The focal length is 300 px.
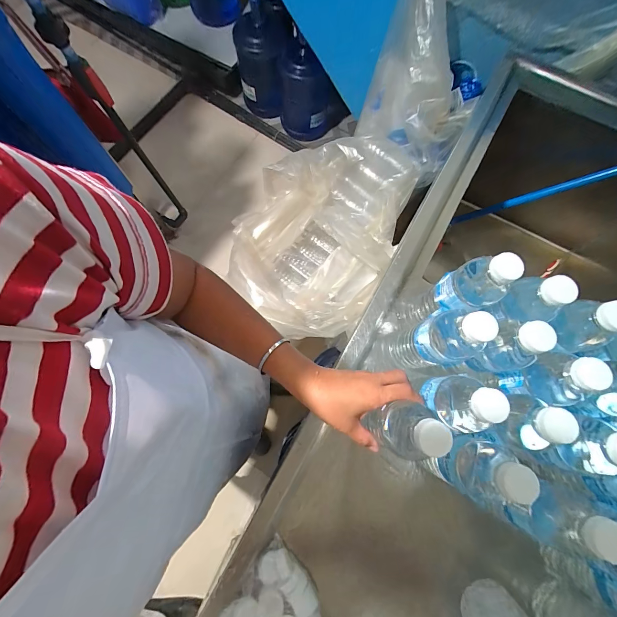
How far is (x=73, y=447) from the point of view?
0.169 m

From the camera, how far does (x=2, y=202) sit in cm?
14.7

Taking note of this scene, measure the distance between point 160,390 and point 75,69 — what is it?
1006 millimetres

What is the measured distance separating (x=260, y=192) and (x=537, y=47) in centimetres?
125.1

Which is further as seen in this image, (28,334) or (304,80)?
(304,80)

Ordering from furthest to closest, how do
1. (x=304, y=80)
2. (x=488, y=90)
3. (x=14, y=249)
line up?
(x=304, y=80), (x=488, y=90), (x=14, y=249)

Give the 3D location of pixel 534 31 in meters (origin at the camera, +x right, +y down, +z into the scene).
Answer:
(0.571, -0.702, 0.762)

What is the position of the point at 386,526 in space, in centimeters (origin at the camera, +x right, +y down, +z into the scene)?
(11.5, 32.2, 44.5)

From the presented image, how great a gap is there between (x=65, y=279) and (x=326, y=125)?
6.008 feet

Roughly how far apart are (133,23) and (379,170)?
6.341 feet

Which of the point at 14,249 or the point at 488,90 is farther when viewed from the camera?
the point at 488,90

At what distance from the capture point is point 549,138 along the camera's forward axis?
2.675 feet

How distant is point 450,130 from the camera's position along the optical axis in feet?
2.935

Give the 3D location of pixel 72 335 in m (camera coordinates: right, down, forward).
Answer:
(-0.137, 0.015, 0.176)

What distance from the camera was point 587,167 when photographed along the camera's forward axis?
2.701 feet

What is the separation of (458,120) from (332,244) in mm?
528

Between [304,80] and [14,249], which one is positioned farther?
[304,80]

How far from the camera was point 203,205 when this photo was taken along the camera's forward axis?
1.777 metres

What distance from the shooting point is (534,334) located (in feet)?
1.003

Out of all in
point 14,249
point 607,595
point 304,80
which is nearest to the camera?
point 14,249

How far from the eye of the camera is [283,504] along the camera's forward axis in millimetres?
428

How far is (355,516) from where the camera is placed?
440 millimetres

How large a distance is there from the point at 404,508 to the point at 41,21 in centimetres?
117.9
